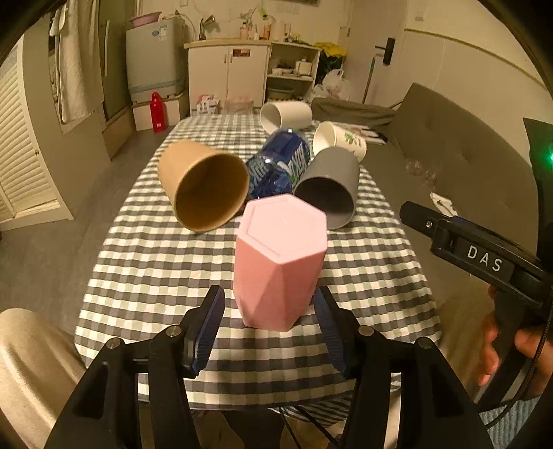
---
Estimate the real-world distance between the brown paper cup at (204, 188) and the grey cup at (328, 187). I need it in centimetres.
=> 17.2 centimeters
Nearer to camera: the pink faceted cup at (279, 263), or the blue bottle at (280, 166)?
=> the pink faceted cup
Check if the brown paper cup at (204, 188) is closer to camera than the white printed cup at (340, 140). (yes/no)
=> yes
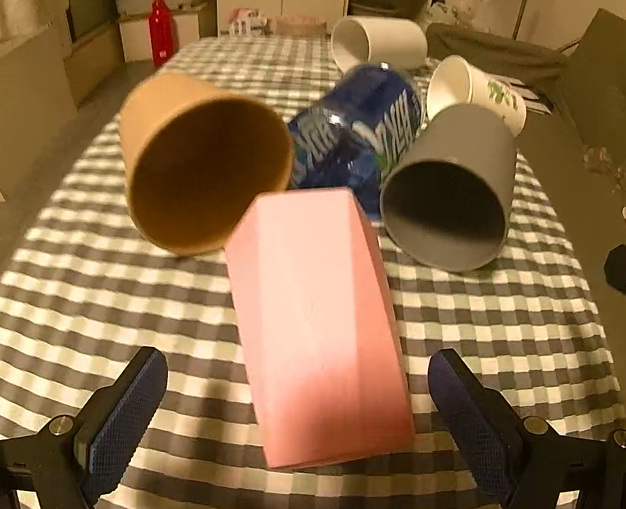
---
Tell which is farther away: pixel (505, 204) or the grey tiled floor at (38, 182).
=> the grey tiled floor at (38, 182)
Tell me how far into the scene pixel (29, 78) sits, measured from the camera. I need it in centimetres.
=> 87.8 centimeters
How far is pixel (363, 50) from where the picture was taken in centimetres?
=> 37.3 centimeters
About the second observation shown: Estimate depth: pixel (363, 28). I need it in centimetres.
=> 31.9 centimeters
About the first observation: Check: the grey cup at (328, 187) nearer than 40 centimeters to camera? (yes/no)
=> yes
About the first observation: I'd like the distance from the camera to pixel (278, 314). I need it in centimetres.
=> 13.7 centimeters
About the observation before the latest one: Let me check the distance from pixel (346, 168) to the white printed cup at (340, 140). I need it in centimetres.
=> 12.3 centimeters
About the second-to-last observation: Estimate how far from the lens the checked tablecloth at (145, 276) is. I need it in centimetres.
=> 18.2 centimeters
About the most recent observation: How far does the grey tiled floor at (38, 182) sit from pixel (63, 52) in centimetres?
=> 66.2 centimeters
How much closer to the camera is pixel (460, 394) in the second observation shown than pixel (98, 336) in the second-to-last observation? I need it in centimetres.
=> 4.4 centimeters
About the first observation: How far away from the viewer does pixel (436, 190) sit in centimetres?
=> 74.0 centimeters
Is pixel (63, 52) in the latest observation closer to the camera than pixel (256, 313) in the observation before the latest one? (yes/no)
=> no
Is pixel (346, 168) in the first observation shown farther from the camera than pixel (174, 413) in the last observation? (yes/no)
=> yes
